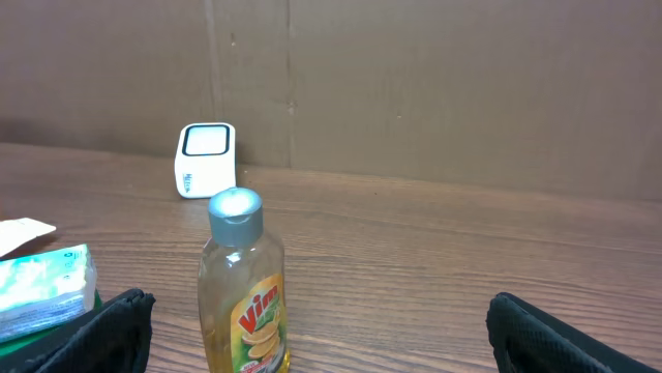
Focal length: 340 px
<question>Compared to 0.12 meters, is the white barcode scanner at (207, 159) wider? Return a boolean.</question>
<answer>False</answer>
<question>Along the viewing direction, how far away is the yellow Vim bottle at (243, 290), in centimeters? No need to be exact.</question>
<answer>20 centimeters.</answer>
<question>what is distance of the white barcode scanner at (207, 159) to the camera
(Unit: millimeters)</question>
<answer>517 millimeters.</answer>
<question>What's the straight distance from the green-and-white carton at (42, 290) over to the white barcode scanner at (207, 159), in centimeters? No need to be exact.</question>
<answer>34 centimeters.</answer>
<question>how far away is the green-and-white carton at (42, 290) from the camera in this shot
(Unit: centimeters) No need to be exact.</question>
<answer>20 centimeters.</answer>
